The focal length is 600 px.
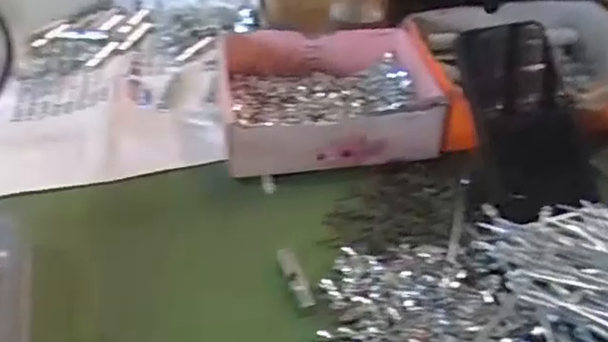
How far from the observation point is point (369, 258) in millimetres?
421

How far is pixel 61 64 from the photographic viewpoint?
61.4 centimetres

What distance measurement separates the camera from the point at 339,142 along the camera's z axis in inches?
18.62

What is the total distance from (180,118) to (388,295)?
262mm

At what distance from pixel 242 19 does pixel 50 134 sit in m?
0.225

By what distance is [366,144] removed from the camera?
0.471m

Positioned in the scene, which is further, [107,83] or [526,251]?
[107,83]

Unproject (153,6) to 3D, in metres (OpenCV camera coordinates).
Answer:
(-0.173, -0.189, 0.692)

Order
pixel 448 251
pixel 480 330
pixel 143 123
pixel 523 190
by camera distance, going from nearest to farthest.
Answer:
1. pixel 480 330
2. pixel 448 251
3. pixel 523 190
4. pixel 143 123

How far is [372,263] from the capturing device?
1.369 ft

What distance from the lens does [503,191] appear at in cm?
49.3

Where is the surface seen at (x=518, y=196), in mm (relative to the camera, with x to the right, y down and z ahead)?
(173, 20, 485)

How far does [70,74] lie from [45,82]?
24mm

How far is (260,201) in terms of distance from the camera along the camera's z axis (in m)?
0.467

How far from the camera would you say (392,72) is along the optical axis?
54.9 cm

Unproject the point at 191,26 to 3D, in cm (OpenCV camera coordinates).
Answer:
(-12.2, -15.5, 65.1)

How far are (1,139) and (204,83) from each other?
0.611ft

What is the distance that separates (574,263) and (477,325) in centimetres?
7.9

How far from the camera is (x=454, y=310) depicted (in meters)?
0.384

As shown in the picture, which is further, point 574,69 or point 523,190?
point 574,69

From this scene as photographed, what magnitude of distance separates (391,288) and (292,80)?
24.1 centimetres

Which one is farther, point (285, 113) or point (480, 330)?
point (285, 113)

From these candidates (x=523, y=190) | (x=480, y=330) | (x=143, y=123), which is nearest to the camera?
(x=480, y=330)
